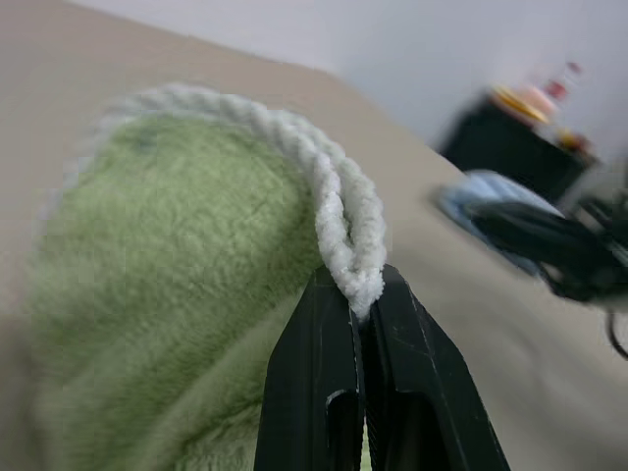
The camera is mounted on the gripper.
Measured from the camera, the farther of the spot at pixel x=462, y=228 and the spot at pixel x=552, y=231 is the spot at pixel x=462, y=228.
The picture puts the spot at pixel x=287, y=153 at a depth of 3.9 in.
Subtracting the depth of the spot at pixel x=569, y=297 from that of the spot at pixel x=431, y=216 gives 9.2 in.
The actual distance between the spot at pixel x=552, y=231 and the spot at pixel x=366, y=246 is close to 7.7 in.
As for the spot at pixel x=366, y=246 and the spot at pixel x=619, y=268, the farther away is the spot at pixel x=619, y=268.
